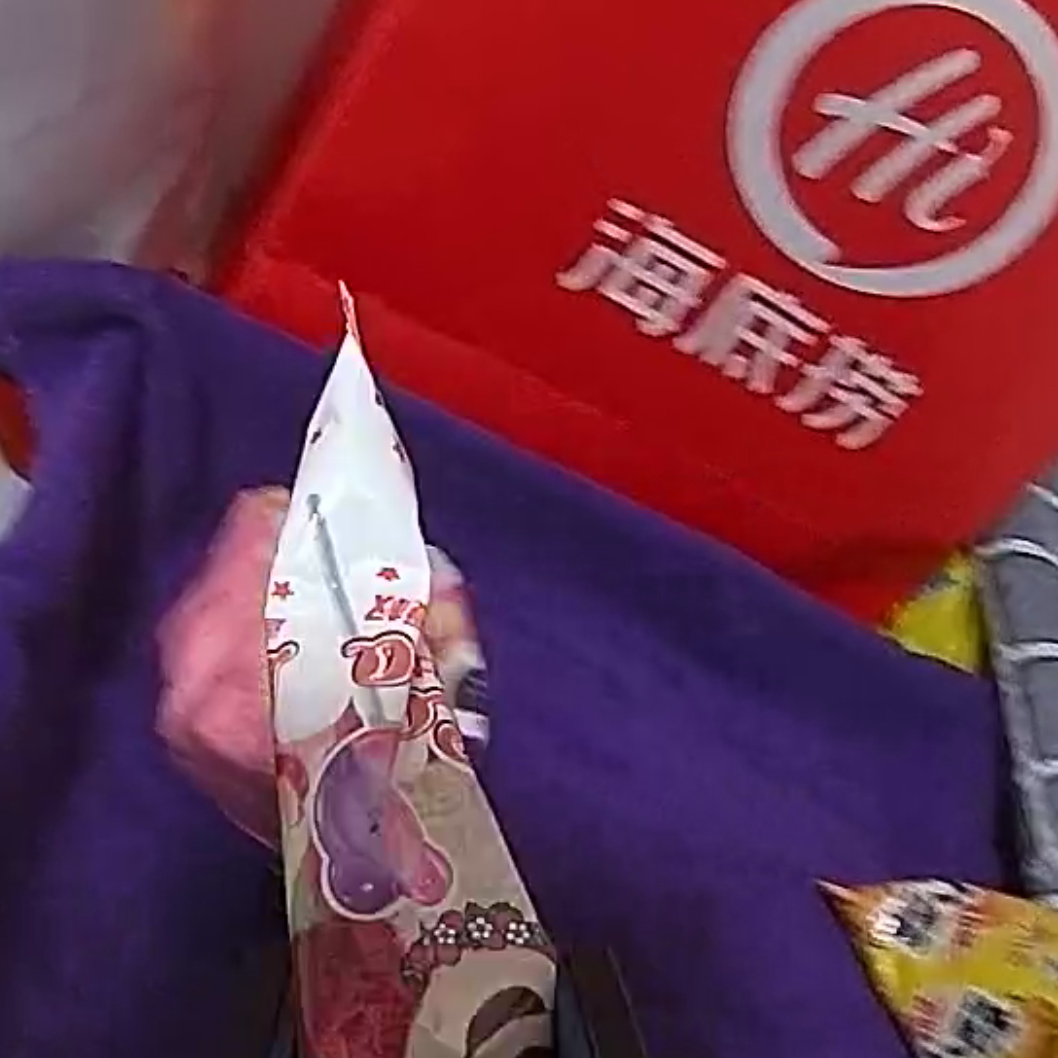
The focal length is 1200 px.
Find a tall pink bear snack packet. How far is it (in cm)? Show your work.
Pixel: (399, 885)
Opposite edges: (289, 916), (534, 908)
Apparent span = √((534 - 289)² + (916 - 908)²) = 245 px
Real span ≈ 2.3 cm
Distance = focal length · real span / apparent span = 1200 · 2.3 / 245 = 11.3 cm
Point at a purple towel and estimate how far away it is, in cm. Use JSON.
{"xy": [39, 885], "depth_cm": 18.4}
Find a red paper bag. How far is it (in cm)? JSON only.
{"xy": [817, 107], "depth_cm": 23.0}
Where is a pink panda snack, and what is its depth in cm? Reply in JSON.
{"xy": [214, 671], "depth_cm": 20.0}
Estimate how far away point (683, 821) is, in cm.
28.9
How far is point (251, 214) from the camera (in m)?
0.28
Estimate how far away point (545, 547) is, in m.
0.30
